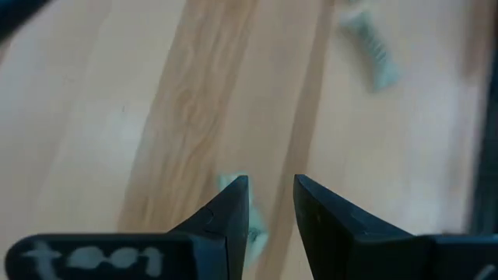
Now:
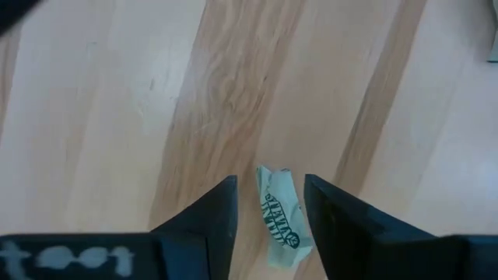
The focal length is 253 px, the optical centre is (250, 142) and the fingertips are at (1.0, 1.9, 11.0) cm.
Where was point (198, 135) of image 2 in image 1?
[165, 149]
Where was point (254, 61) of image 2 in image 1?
[210, 89]
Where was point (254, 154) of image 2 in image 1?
[215, 163]
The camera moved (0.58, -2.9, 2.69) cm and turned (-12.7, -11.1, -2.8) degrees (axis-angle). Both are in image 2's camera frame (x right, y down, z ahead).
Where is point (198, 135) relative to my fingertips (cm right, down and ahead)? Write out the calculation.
Match in image 1: (165, 149)
Lens distortion: small
Without the rotation = (165, 149) rotated by (12.7, 11.1, 2.8) degrees = (217, 90)
Shift in y = 90 - 135 = -45 px
Pixels from centre = 90 - 142 = -52 px
Depth = (focal length * move down - pixels from centre * move ahead) / shift = (253 * (-2.9) - (-52) * 2.69) / (-45) = (-733.7 - (-139.88)) / (-45) = -593.82 / (-45) = 13.2 cm
Right of the camera = (x - centre x) * depth / focal length = (198 - 250) * 13.2 / 253 = -2.7 cm
Down from the camera = (y - centre y) * depth / focal length = (135 - 142) * 13.2 / 253 = -0.4 cm
From the fingertips = (right, down, depth) - fingertips = (-2.7, -0.4, 13.2) - (1.0, 1.9, 11.0) = (-3.7, -2.3, 2.2) cm
Would the fingertips close on that exact spot? no
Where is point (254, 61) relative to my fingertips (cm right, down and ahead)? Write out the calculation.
Match in image 1: (210, 89)
Lens distortion: small
Without the rotation = (210, 89) rotated by (12.7, 11.1, 2.8) degrees = (263, 27)
Shift in y = 27 - 61 = -34 px
Pixels from centre = 27 - 142 = -115 px
Depth = (focal length * move down - pixels from centre * move ahead) / shift = (253 * (-2.9) - (-115) * 2.69) / (-34) = (-733.7 - (-309.35)) / (-34) = -424.35 / (-34) = 12.5 cm
Right of the camera = (x - centre x) * depth / focal length = (254 - 250) * 12.5 / 253 = 0.2 cm
Down from the camera = (y - centre y) * depth / focal length = (61 - 142) * 12.5 / 253 = -4.0 cm
From the fingertips = (right, down, depth) - fingertips = (0.2, -4.0, 12.5) - (1.0, 1.9, 11.0) = (-0.8, -5.9, 1.5) cm
Would the fingertips close on that exact spot? no
